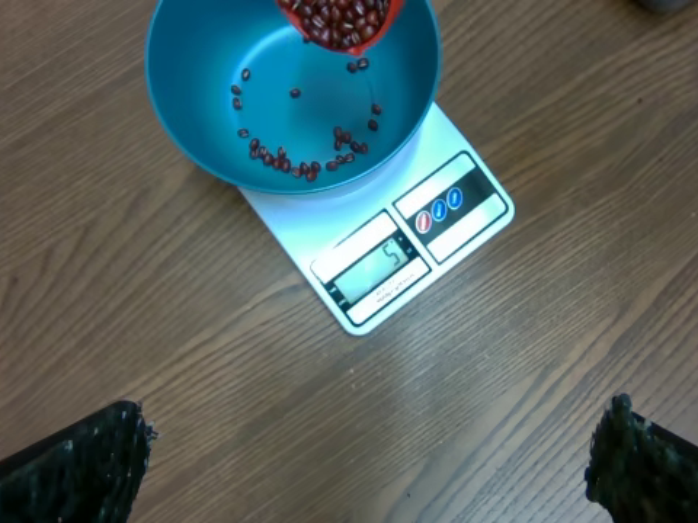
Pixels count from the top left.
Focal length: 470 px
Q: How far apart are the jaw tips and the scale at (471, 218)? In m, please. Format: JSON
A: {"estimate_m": 0.266}
